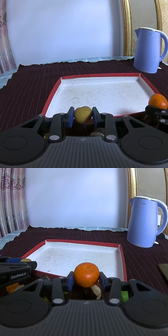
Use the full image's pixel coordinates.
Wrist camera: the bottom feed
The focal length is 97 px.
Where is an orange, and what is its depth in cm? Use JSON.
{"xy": [86, 276], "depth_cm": 12.2}
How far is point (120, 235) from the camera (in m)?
0.50
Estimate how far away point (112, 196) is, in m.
0.73
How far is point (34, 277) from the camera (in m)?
0.24
